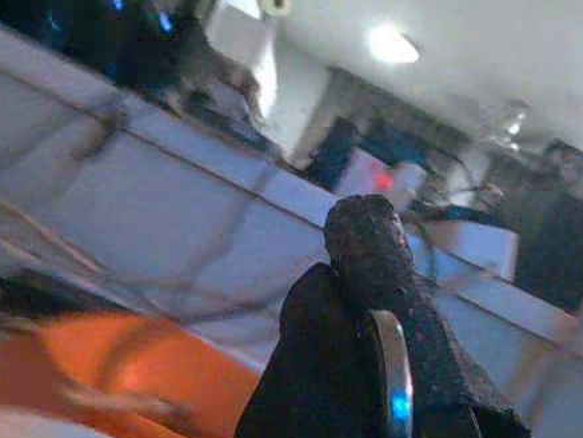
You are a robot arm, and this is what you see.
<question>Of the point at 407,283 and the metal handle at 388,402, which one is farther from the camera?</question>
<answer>That's the point at 407,283.</answer>
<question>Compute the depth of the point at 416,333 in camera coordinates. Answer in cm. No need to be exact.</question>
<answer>Approximately 7 cm.</answer>
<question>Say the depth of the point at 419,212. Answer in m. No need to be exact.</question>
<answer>0.58 m from the camera.</answer>
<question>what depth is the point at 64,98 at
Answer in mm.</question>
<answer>Maybe 549 mm.</answer>
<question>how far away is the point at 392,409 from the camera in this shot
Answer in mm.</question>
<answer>Its depth is about 59 mm.</answer>
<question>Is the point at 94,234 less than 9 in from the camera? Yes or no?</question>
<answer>No</answer>
